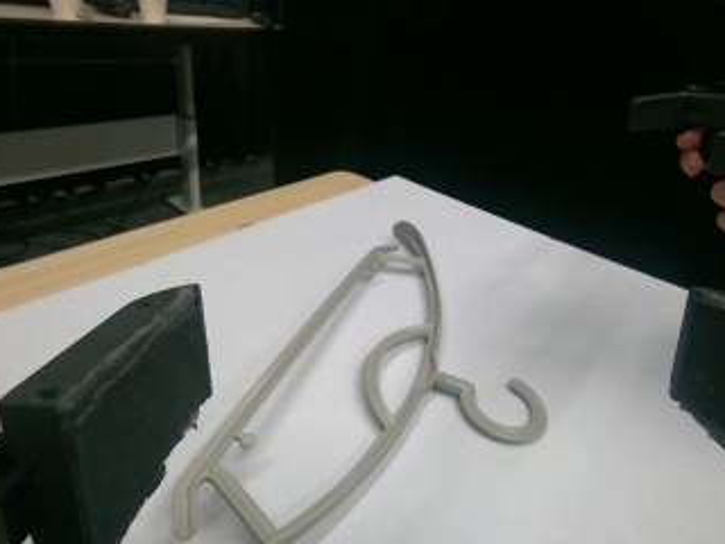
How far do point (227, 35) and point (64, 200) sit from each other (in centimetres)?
109.9

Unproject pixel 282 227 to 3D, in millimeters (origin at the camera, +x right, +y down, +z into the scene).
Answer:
(-88, -49, 556)

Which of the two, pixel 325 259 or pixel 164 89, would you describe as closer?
pixel 325 259

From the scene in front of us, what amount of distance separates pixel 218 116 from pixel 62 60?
73.7cm

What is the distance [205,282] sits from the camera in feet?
1.486

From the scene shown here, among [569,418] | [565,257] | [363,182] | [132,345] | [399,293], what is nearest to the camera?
[132,345]

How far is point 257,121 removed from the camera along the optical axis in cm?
261.2

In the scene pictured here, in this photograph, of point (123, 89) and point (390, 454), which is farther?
point (123, 89)

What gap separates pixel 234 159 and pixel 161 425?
8.797ft

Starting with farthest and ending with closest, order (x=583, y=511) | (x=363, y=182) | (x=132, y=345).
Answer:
(x=363, y=182) > (x=583, y=511) > (x=132, y=345)

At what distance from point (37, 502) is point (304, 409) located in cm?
28.8

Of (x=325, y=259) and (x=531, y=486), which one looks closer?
(x=531, y=486)

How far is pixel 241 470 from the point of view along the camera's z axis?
0.967 feet

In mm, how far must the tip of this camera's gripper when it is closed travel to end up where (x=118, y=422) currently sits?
69

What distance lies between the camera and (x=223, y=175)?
247.7 centimetres

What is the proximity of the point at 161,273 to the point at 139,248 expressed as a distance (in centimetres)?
8.9

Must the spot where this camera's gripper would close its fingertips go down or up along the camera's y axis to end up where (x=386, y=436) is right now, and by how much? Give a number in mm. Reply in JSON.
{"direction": "down", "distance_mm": 100}

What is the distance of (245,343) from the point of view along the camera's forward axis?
390 millimetres

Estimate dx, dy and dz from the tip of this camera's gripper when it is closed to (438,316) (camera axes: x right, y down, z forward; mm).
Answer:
(51, 32, 325)

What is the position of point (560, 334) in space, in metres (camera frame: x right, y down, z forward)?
(0.187, 0.059, 0.451)

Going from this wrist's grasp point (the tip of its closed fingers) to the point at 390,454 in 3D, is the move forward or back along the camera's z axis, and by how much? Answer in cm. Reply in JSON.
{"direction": "forward", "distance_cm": 20.4}

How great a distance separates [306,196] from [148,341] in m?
0.624

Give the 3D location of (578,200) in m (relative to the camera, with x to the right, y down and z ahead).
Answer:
(0.405, -0.134, 0.893)

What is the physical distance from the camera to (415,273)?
20.14 inches

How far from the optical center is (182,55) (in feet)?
5.684

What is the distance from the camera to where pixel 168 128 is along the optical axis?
189.0 cm

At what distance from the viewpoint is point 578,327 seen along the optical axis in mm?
462
